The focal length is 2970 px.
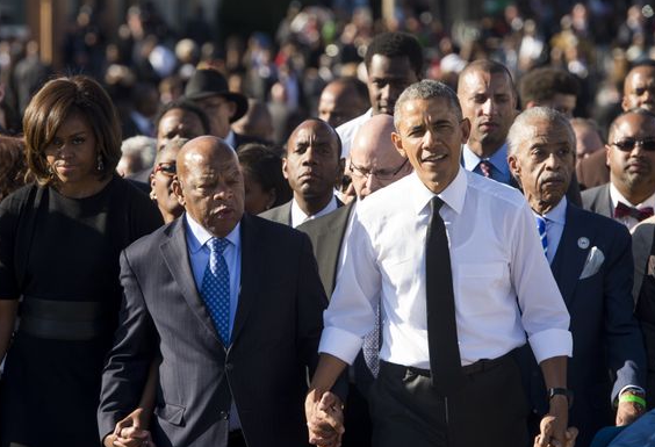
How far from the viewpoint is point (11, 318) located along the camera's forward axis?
12.5m

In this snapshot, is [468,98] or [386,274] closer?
[386,274]

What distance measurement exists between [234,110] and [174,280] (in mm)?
9400

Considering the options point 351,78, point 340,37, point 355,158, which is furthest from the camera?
point 340,37

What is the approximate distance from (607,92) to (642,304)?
803 inches

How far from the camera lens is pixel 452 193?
1136 centimetres

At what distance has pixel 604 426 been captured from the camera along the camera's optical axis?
12940mm

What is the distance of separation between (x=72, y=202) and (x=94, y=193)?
0.39 ft

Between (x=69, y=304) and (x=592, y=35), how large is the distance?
60.6m

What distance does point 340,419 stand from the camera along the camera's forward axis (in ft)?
36.1

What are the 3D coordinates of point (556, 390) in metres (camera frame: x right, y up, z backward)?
(0.86, -0.63, -11.11)

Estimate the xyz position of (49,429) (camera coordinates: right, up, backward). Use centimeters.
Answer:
(-115, -85, -1230)

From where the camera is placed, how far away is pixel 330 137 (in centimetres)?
1486

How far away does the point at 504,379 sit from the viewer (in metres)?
11.3

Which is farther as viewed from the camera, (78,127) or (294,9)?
(294,9)

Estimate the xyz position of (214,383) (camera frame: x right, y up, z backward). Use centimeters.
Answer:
(-44, -63, -1158)

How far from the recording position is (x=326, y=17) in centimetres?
7235

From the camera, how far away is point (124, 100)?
3148 centimetres

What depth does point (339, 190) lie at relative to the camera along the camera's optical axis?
52.9 ft

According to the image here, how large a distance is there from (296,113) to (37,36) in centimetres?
3650

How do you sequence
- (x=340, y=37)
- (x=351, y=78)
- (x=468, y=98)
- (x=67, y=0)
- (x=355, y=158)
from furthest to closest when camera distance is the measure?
(x=67, y=0), (x=340, y=37), (x=351, y=78), (x=468, y=98), (x=355, y=158)

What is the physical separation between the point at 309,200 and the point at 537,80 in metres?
6.25

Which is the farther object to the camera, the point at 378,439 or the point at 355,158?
the point at 355,158
